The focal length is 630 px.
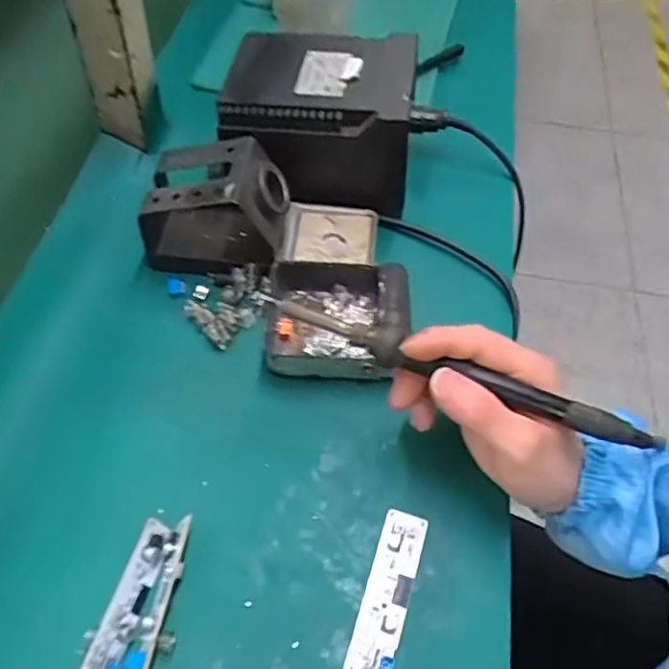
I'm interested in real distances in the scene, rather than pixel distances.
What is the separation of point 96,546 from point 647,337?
4.189ft

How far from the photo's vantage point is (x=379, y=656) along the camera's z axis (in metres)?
0.29

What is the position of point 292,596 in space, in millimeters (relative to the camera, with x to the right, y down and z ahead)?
(-22, 138, 331)

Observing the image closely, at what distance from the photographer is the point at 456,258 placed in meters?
0.48

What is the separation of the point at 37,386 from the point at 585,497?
0.33 m

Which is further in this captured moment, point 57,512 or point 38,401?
point 38,401

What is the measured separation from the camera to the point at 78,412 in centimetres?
38.1

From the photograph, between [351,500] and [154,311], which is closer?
[351,500]

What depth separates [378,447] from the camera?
0.38m

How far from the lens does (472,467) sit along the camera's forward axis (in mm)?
375

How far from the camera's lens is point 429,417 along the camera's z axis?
340 millimetres

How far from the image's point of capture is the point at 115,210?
504 millimetres

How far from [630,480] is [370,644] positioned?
15.4 centimetres

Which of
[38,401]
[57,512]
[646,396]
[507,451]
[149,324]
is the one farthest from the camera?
[646,396]

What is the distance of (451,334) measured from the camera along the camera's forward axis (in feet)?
1.04

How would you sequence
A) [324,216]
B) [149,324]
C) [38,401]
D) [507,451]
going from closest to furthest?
[507,451], [38,401], [149,324], [324,216]

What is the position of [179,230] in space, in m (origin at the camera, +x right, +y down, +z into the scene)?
(-0.119, -0.080, 0.482)

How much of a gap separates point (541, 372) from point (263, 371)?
17.5 centimetres

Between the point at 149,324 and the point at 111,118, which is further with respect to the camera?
the point at 111,118

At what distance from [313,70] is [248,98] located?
55 mm

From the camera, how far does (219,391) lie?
1.311 feet

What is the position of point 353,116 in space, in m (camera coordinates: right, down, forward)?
(0.013, -0.152, 0.438)

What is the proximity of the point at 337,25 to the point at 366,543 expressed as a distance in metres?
0.43
